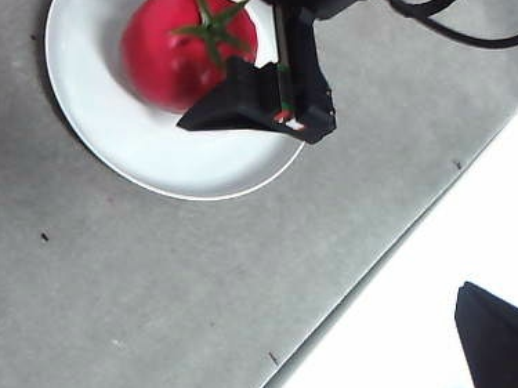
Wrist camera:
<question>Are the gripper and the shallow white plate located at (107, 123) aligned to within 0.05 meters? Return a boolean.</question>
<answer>false</answer>
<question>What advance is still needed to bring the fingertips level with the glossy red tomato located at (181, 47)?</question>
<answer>~0.254 meters</answer>
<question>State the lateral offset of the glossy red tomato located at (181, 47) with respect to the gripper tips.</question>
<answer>left by 0.027 meters</answer>
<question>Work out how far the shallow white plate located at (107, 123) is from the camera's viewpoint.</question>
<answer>~0.388 meters</answer>
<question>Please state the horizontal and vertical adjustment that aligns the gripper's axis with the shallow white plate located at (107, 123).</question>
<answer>left by 0.075 meters / down by 0.049 meters</answer>
